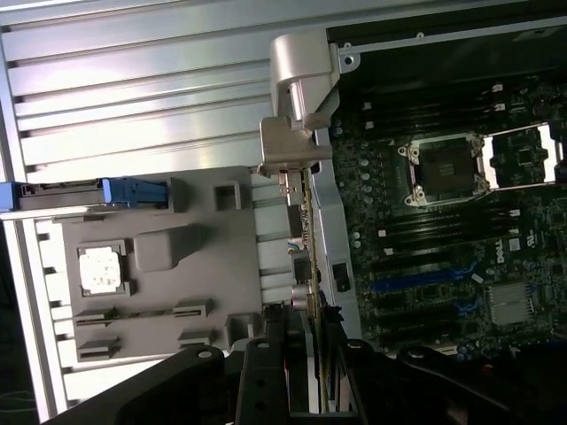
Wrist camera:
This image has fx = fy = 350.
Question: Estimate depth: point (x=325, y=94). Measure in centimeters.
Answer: 23.5 centimeters

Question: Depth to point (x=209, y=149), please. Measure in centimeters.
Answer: 39.9 centimeters

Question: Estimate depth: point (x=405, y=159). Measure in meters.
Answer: 0.383 meters

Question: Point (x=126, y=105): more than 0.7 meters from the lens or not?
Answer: nope

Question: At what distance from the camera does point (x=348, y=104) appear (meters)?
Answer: 0.378 meters

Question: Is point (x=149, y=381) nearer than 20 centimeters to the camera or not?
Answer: yep

